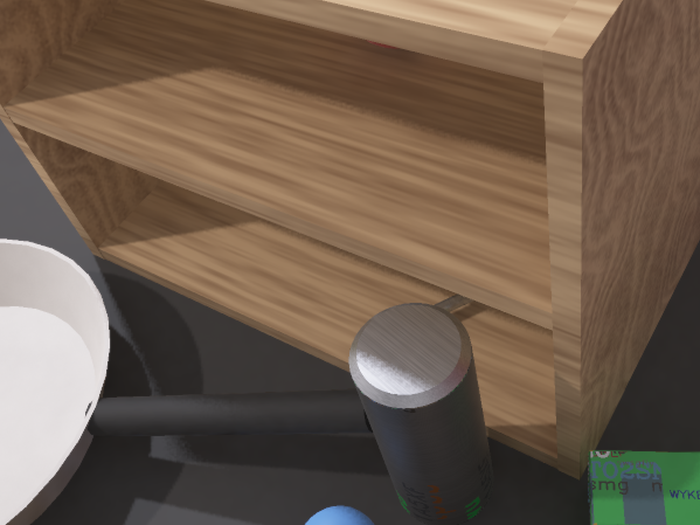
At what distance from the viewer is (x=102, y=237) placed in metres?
0.616

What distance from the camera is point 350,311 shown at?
53.5 centimetres

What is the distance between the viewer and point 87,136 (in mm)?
481

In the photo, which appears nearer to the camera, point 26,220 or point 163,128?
point 163,128

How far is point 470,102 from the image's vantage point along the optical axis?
1.429 ft

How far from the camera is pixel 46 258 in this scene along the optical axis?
57.9cm

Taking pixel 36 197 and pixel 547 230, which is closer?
pixel 547 230

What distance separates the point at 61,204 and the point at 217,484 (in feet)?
0.738

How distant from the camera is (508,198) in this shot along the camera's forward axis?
39.0 cm

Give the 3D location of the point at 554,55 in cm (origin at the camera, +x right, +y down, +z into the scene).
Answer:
(5.9, -5.9, 24.5)

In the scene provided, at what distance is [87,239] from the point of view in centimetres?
61.2

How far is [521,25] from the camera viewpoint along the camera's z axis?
255mm

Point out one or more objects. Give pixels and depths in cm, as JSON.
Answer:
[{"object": "can", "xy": [425, 410], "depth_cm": 35.3}]

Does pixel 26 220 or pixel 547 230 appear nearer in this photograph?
pixel 547 230

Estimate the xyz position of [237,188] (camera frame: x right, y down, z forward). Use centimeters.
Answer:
(-5.6, -3.7, 43.0)

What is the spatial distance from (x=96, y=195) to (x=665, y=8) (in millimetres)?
418

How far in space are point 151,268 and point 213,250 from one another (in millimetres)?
44
